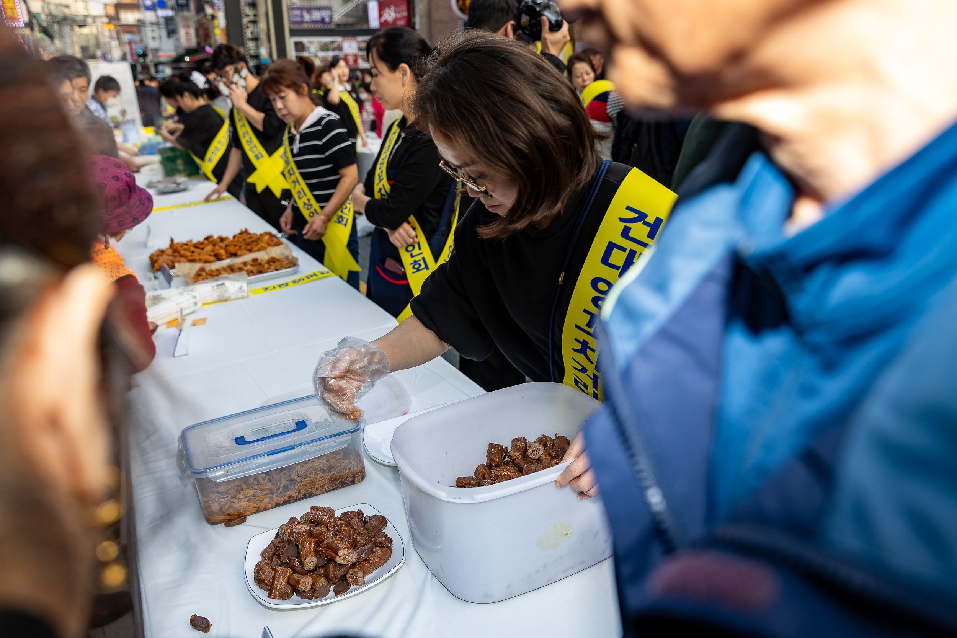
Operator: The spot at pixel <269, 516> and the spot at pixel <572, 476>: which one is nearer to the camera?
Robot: The spot at pixel <572, 476>
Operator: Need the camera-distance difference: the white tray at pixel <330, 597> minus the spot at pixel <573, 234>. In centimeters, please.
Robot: -26.1 centimetres
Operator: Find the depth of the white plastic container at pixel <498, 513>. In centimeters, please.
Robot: 97.7 centimetres
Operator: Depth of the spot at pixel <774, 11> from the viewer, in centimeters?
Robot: 47.4 centimetres
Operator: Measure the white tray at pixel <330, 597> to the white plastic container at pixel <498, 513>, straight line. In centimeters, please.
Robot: 30.1 centimetres
